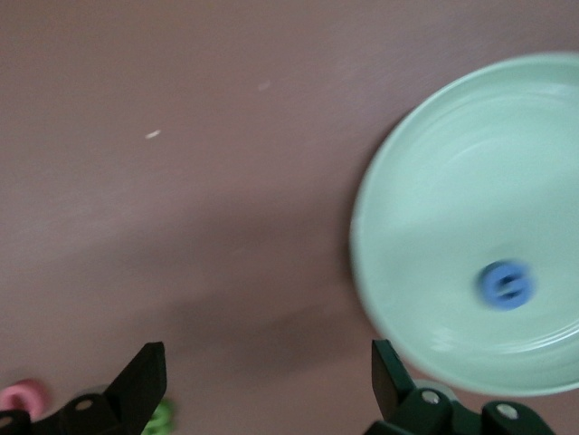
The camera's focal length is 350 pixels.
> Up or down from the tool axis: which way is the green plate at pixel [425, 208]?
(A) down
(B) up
B
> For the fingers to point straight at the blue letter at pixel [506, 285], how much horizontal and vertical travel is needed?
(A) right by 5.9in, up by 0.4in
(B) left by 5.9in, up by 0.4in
A
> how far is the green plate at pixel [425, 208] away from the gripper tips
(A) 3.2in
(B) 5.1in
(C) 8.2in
B
